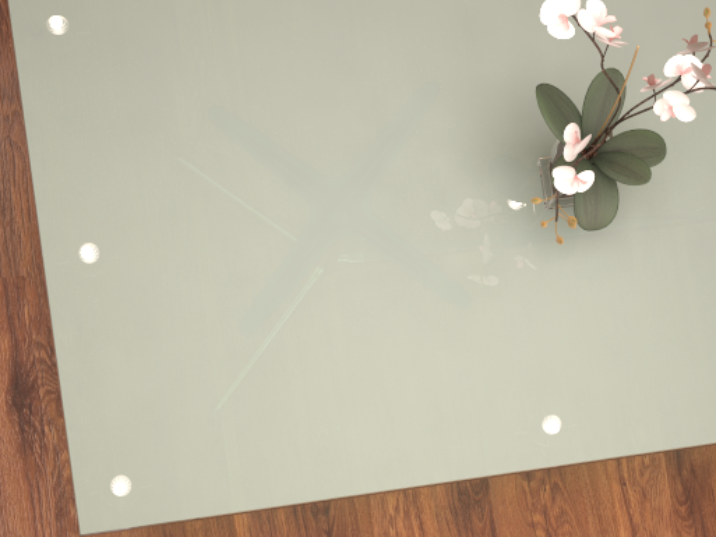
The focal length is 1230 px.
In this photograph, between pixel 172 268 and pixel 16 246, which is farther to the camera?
pixel 16 246

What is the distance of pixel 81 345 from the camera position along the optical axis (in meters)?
1.93

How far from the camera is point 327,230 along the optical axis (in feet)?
6.58

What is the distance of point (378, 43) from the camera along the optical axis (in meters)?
2.08

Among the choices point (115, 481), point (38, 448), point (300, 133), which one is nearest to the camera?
point (115, 481)

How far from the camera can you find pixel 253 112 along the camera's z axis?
6.68 ft

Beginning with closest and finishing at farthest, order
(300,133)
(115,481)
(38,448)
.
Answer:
(115,481)
(300,133)
(38,448)

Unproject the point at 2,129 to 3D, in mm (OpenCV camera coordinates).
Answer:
(-721, -277, 2573)

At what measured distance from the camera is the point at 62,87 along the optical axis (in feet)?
6.62

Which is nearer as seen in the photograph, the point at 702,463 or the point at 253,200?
the point at 253,200

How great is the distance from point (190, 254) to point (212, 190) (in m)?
0.11

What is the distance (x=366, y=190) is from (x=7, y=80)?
958 mm

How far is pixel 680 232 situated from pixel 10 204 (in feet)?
4.35

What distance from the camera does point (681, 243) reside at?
205 cm

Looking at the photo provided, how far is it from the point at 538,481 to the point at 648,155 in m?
0.87

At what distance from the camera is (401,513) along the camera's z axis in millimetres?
2470

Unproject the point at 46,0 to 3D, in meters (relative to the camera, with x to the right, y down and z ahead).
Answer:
(-0.49, -0.42, 2.05)

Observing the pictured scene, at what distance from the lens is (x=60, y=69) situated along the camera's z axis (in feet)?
6.64

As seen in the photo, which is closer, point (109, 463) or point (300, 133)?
point (109, 463)

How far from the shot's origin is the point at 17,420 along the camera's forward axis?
96.4 inches

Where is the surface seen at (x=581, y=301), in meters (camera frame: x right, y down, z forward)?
(0.36, 0.06, 2.01)

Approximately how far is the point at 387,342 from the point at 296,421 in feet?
0.64

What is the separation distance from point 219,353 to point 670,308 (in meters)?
0.74
